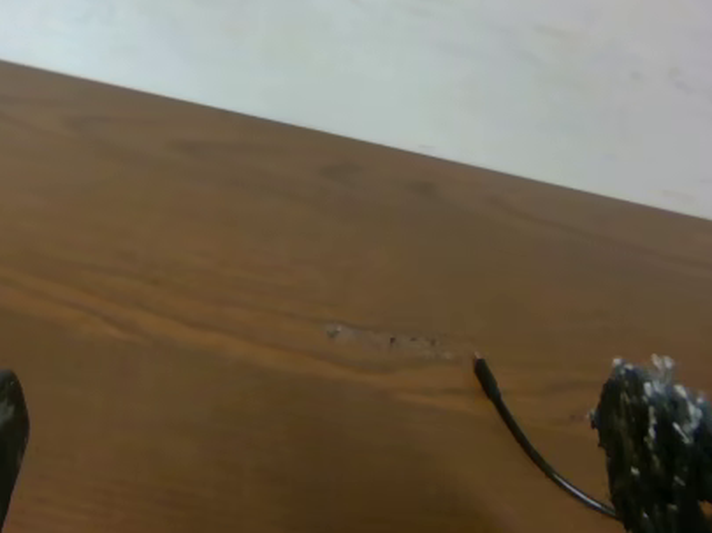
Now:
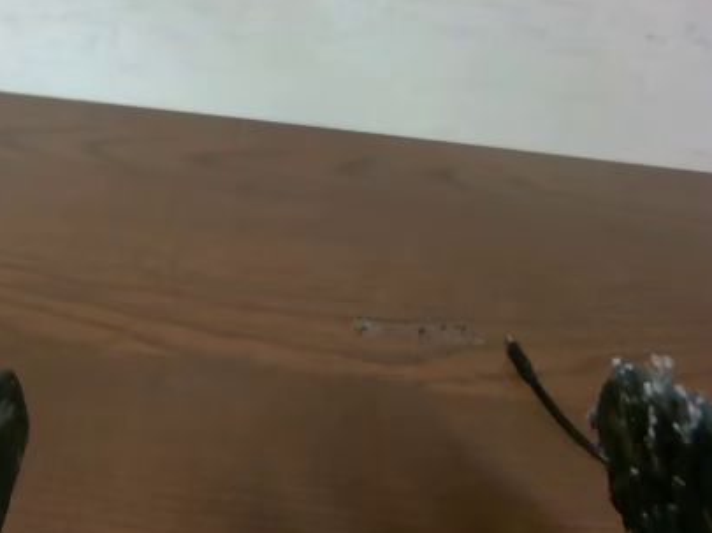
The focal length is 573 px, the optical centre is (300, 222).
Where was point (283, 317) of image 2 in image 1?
[257, 314]
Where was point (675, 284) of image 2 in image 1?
[638, 316]
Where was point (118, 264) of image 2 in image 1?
[95, 245]
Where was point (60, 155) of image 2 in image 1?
[43, 129]
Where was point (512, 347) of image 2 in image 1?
[479, 364]
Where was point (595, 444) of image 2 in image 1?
[550, 465]
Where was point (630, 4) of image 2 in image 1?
[620, 42]
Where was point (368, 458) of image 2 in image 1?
[330, 461]
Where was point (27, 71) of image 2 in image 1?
[16, 39]
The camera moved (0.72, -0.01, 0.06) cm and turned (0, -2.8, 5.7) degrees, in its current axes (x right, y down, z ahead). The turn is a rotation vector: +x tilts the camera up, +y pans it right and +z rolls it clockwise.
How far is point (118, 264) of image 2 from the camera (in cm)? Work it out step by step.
In image 1: (95, 245)
Lens distortion: small
With the camera's turn undone = (95, 245) rotated by (0, 2.8, -5.7) degrees = (129, 263)
Shift in x = 129 - 118 = 11 px
Pixels from centre = 129 - 300 = -171 px
Depth = (focal length × move right - pixels from centre × move ahead) / shift = (573 × 0.72 - (-171) × 0.06) / 11 = (412.56 - (-10.26)) / 11 = 422.82 / 11 = 38.4 cm
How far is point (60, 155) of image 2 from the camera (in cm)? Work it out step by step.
In image 1: (43, 129)
Lens distortion: small
With the camera's turn undone = (43, 129) rotated by (0, 2.8, -5.7) degrees = (68, 155)
Shift in x = 68 - 60 = 8 px, too small to triangulate
Depth ≈ 50.6 cm
